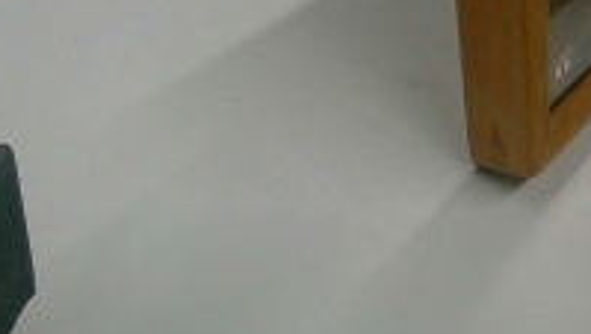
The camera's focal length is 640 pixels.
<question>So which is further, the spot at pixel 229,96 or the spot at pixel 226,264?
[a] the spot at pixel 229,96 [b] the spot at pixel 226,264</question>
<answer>a</answer>
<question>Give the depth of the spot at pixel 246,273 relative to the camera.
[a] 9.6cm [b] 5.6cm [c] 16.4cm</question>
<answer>c</answer>
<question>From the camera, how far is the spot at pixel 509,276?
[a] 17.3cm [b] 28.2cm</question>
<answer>a</answer>
